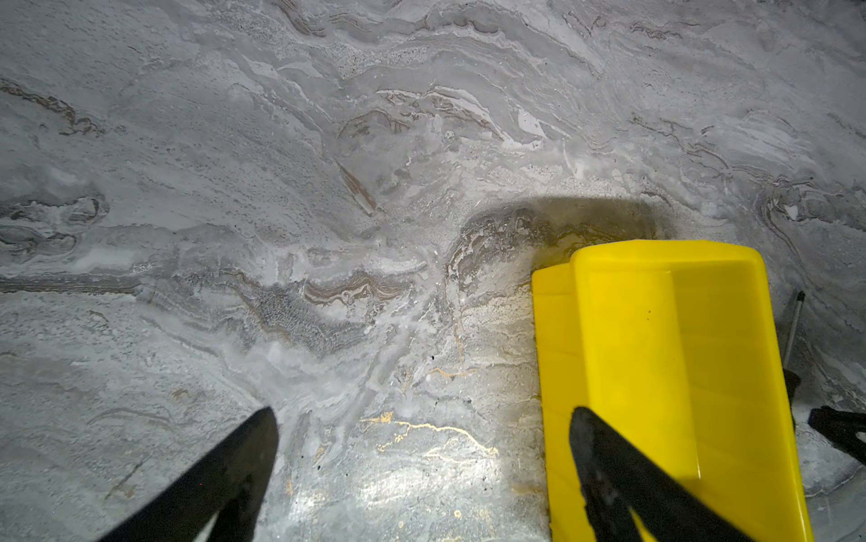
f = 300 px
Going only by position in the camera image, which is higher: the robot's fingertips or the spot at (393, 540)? the robot's fingertips
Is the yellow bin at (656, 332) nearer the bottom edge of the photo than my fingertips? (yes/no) no
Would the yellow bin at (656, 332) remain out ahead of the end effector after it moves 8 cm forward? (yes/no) yes
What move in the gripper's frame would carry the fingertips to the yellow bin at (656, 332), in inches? 9.2 in to the right, 4.4 in down, 6.9 in forward
